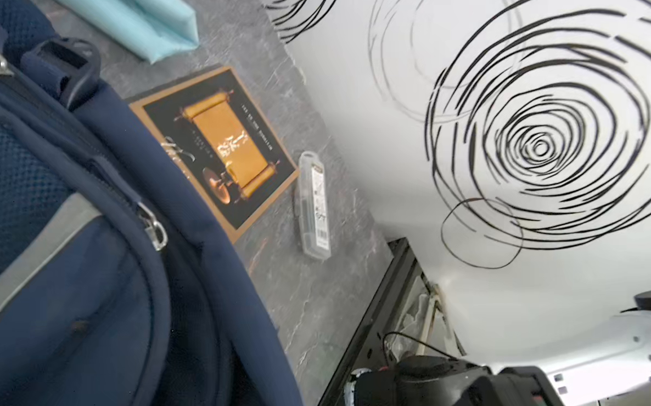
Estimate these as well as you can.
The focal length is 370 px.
Query: Tell me if point (292, 164) is beyond 0.3 meters from the camera. Yes or no?
Result: yes
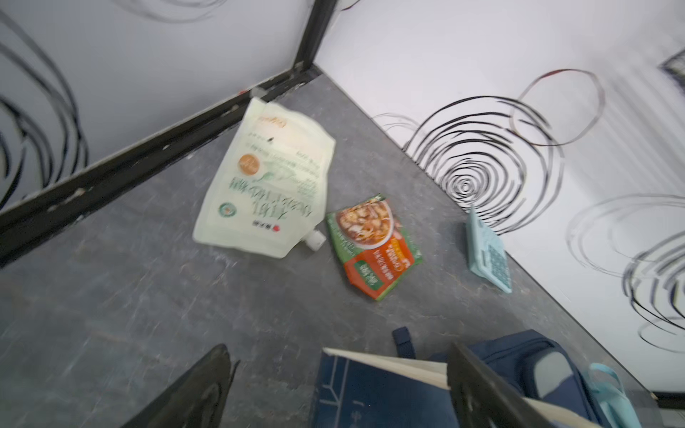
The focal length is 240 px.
Query: Tell me if point (307, 171) is beyond 0.76 meters from the camera. Yes or no?
Result: no
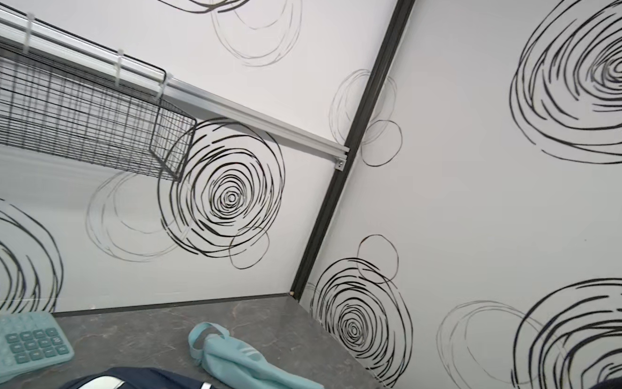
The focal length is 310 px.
Query: Tell me if point (603, 0) is beyond 0.4 meters from the camera. Yes or no?
Result: yes
